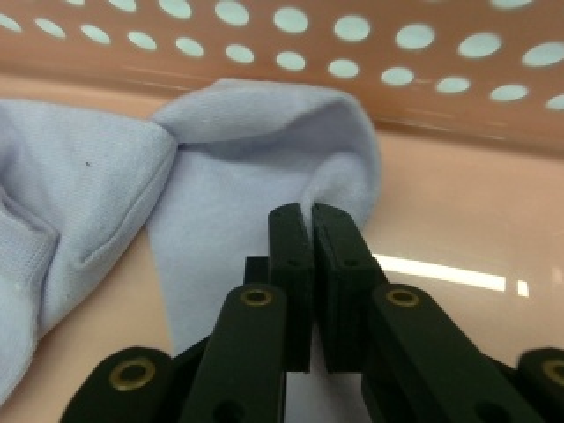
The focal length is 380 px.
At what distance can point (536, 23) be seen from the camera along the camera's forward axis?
0.267ft

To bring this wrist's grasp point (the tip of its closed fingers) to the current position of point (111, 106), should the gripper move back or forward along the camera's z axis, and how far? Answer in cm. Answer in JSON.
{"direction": "forward", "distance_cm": 1.9}

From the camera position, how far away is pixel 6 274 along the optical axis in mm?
102

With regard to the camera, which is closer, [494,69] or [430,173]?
[494,69]

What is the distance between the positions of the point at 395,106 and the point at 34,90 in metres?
0.12

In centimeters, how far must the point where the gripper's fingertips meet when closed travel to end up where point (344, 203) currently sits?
2.0

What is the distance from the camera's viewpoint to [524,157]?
12.1cm

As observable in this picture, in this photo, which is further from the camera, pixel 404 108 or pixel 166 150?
pixel 404 108

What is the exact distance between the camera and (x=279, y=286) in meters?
0.07

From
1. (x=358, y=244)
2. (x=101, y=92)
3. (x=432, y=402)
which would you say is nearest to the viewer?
(x=432, y=402)

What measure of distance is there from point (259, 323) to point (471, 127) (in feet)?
0.31

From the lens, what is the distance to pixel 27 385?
0.362 feet

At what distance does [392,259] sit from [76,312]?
97 mm

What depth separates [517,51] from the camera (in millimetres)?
89

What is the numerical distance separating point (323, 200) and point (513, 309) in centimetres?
6.5

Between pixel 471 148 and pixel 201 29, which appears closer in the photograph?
pixel 201 29

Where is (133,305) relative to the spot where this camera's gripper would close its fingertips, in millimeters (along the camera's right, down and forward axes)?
(-51, 22, 2)

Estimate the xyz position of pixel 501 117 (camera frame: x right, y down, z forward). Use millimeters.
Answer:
(64, -27, 112)

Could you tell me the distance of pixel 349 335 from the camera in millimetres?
77

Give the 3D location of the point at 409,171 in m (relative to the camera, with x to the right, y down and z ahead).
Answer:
(0.040, -0.013, 0.122)

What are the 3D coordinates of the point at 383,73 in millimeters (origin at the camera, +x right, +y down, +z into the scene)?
(28, -38, 105)

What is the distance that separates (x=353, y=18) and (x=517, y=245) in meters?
0.08

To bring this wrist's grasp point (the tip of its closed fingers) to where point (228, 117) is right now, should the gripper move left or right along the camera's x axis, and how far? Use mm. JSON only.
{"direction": "left", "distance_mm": 19}

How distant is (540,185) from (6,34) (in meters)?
0.17

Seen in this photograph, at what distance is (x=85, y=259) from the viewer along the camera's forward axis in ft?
0.34

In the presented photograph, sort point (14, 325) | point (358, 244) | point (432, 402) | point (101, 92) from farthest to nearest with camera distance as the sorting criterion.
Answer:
point (101, 92)
point (14, 325)
point (358, 244)
point (432, 402)

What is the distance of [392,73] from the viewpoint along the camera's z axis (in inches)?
4.09
